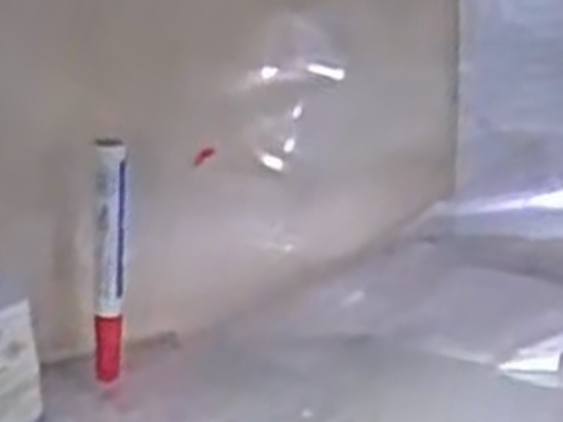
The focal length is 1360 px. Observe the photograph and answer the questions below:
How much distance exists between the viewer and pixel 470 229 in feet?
2.750

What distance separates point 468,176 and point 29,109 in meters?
0.288

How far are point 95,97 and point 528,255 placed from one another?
0.937ft

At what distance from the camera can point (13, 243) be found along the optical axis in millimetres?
870

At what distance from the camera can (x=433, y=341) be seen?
80.4 cm

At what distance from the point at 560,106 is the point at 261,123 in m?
0.194

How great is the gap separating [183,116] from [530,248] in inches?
9.08

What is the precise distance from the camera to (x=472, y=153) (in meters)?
0.875

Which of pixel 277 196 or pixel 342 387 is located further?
pixel 277 196

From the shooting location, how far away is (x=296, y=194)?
87.7cm

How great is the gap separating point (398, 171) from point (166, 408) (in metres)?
0.231

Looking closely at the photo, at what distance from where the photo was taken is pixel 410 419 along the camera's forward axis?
2.407 ft

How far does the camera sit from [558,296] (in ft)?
2.738

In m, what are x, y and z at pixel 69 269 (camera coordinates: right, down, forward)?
(-0.121, 0.034, 0.776)

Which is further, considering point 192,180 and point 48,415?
point 192,180

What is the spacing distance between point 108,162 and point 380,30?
181 mm

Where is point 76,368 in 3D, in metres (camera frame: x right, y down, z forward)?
(-0.120, 0.092, 0.798)

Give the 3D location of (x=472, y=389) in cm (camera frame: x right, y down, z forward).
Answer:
(10.7, 10.0, 75.9)

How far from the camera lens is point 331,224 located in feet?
2.943

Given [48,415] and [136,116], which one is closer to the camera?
[48,415]

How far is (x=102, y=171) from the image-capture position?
0.716m
